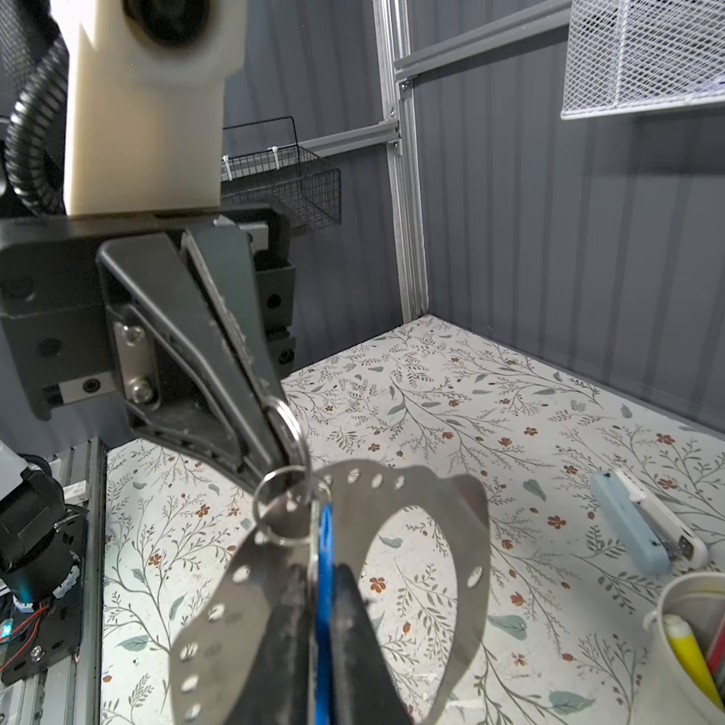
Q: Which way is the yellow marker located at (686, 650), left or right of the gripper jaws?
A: Right, as far as I can tell.
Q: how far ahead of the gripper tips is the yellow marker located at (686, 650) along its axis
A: 75 mm ahead.
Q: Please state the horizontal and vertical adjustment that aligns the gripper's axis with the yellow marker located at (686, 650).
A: Move the gripper 216 mm right and 165 mm down.
